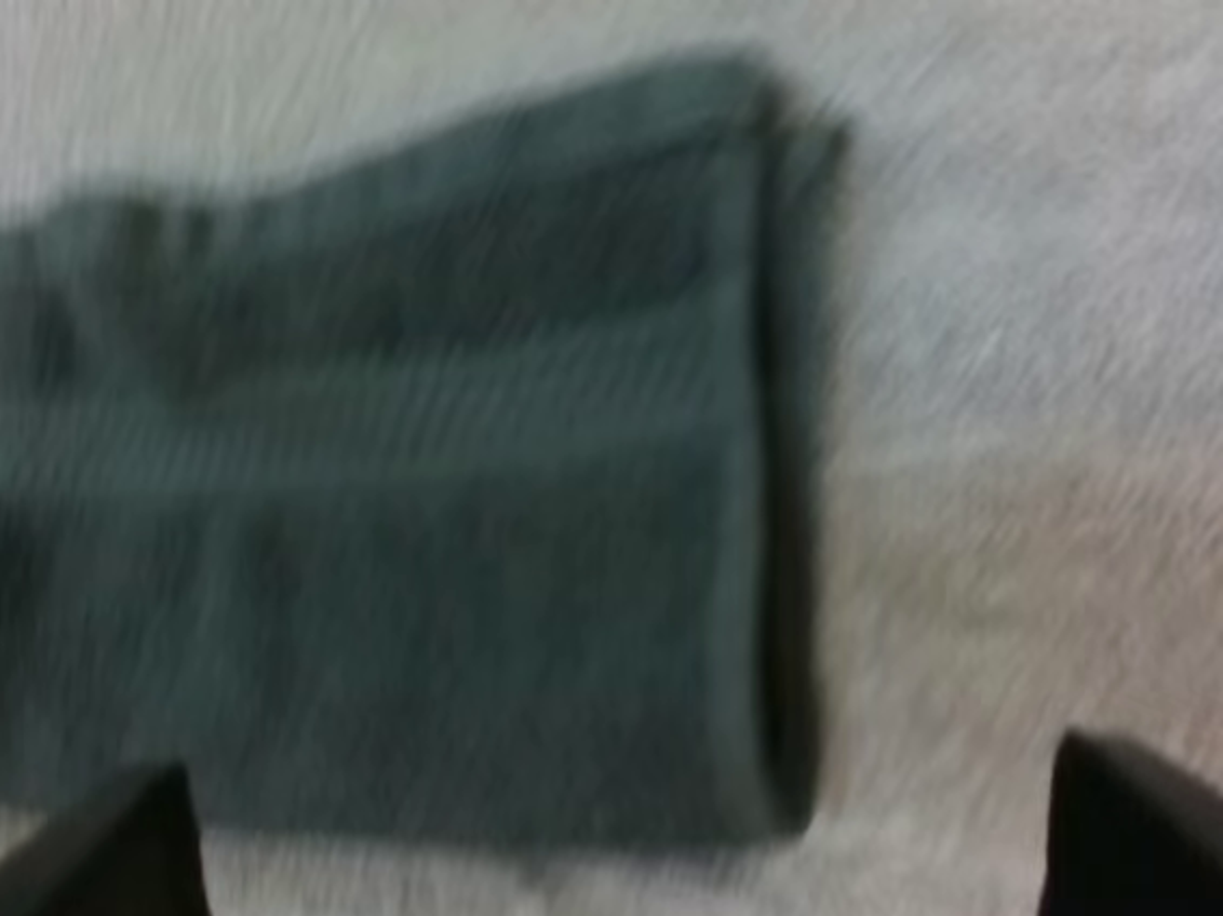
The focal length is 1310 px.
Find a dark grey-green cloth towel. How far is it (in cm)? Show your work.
Location: (342, 495)
Edge pixels: (334, 176), (334, 832)
Size in pixels = 832 - 176 = 656 px
True size ≈ 14.4 cm
Depth = focal length · true size / size in pixels = 1310 · 14.4 / 656 = 28.8 cm
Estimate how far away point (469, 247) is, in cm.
27.3
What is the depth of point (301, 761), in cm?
28.4
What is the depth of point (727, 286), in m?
0.241
